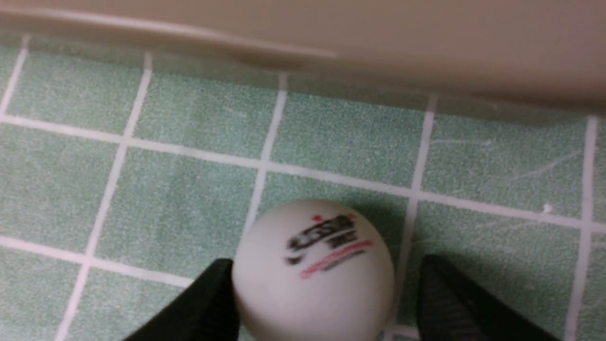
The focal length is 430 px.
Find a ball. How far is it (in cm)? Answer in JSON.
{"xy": [312, 270], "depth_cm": 9.5}
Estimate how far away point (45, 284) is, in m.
0.141
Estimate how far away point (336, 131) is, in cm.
14.3
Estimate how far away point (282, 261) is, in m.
0.097
